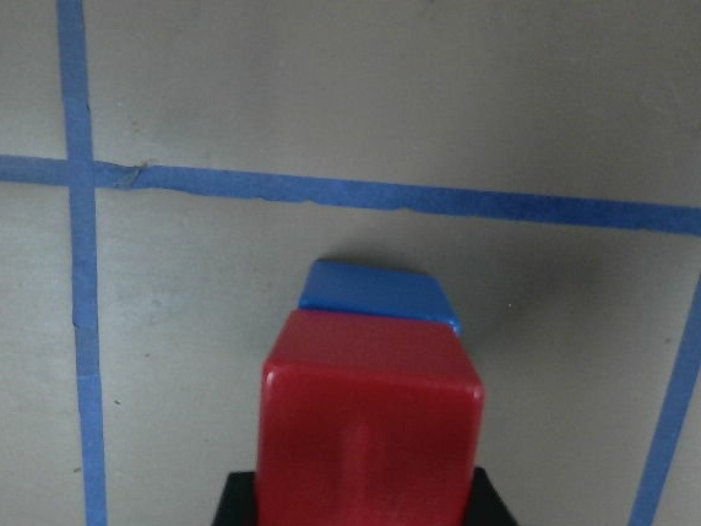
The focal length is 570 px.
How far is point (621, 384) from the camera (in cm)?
22.5
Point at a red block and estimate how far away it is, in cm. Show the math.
Location: (370, 442)
Edge pixels: (261, 430), (475, 453)
Span in pixels = √((475 - 261)² + (453 - 430)²) = 215 px
Physical span ≈ 4.9 cm
Depth = focal length · physical span / span in pixels = 570 · 4.9 / 215 = 13.0 cm
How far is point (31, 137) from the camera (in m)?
0.213
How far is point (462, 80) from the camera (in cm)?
19.7
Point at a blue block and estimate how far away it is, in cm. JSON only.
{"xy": [378, 291], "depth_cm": 18.9}
